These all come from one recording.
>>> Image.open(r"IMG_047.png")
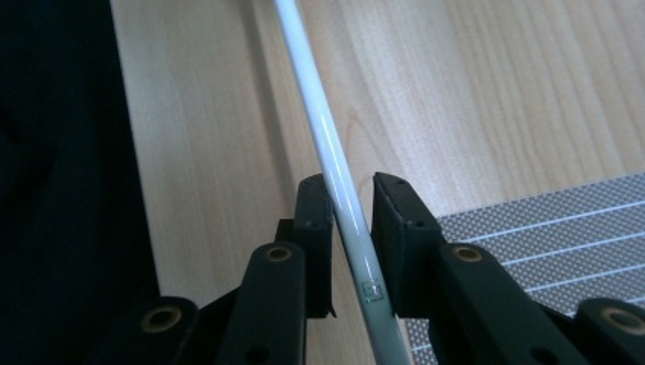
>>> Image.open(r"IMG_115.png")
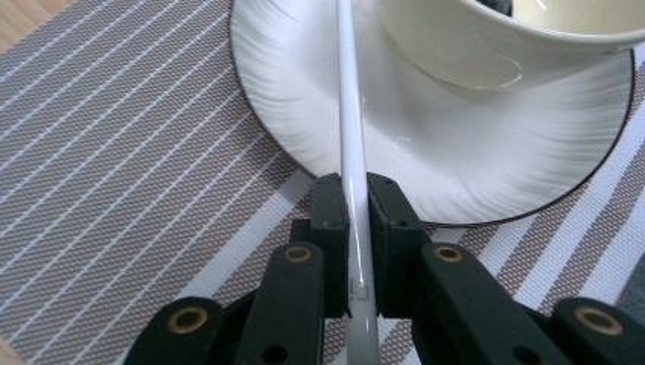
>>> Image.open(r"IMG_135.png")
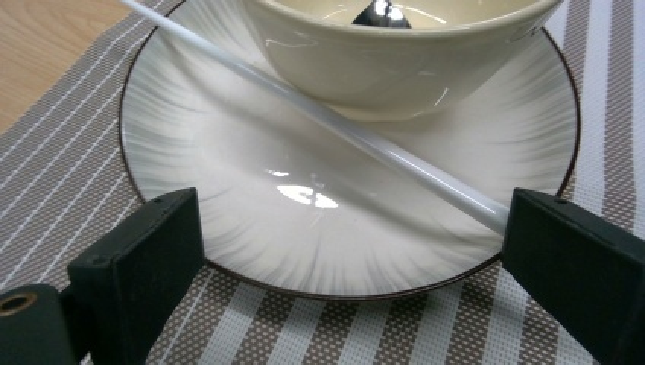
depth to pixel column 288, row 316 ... 12.3 cm.
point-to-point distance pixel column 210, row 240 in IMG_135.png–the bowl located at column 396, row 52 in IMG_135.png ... 8.3 cm.
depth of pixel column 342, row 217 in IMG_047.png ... 8.9 cm.
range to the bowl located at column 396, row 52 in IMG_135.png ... 8.6 cm.
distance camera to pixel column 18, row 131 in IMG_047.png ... 16.1 cm.
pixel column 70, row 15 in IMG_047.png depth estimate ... 17.2 cm.
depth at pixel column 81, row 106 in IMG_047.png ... 16.2 cm.
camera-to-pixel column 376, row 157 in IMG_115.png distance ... 15.5 cm.
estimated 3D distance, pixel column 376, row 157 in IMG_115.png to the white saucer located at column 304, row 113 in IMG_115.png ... 3.9 cm.
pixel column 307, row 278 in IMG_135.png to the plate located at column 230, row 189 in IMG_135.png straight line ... 5.3 cm.
